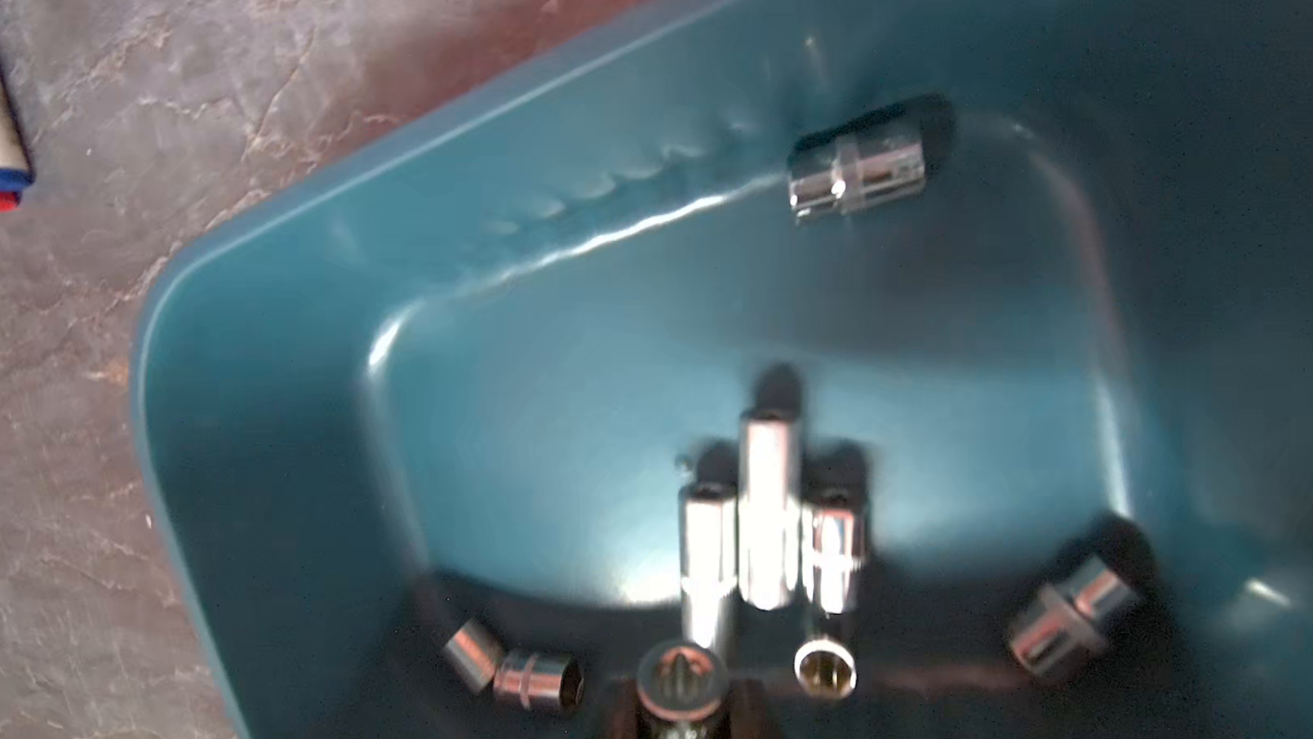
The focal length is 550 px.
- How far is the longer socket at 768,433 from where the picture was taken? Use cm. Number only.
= 14
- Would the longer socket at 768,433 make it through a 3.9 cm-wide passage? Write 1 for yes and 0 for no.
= 1
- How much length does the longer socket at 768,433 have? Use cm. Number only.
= 5
